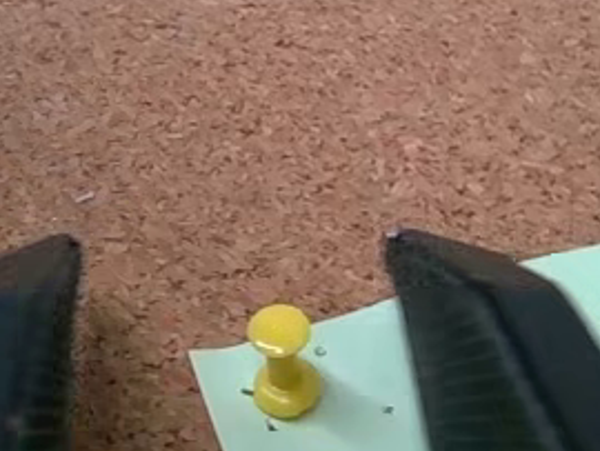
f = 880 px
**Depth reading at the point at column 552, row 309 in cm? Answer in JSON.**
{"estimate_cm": 9.0}

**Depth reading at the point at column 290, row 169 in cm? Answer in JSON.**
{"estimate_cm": 12.7}

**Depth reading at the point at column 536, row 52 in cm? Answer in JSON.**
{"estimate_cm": 14.7}

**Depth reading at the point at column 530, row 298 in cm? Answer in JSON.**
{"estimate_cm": 9.1}

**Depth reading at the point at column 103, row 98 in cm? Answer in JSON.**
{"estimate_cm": 13.6}

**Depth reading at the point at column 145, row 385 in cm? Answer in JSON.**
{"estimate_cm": 10.2}

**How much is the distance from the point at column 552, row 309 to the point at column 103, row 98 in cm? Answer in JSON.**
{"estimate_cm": 7.7}

